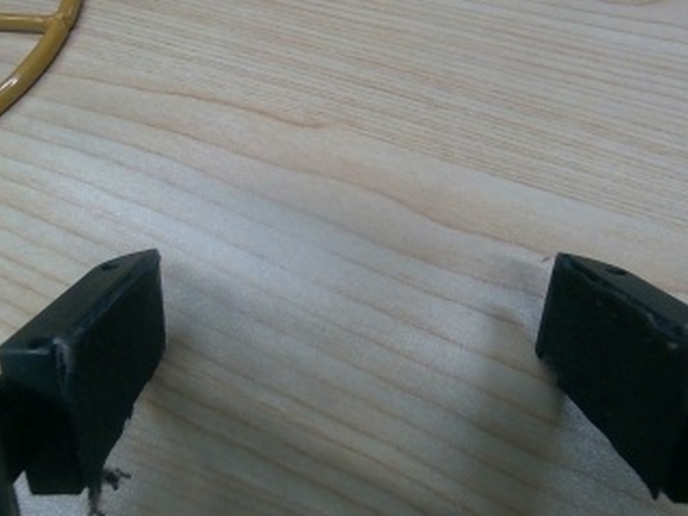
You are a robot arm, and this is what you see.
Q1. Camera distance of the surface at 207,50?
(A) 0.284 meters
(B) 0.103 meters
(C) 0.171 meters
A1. C

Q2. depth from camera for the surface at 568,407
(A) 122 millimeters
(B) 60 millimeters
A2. A

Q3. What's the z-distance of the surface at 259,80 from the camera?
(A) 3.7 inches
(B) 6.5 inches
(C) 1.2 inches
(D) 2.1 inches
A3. B

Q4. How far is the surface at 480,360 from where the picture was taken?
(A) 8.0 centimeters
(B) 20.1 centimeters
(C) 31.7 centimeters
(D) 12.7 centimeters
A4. D

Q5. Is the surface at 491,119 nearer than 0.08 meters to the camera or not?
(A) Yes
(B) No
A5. B

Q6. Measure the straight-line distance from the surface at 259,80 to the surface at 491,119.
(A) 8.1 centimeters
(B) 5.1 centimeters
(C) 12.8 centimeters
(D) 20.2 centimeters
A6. A

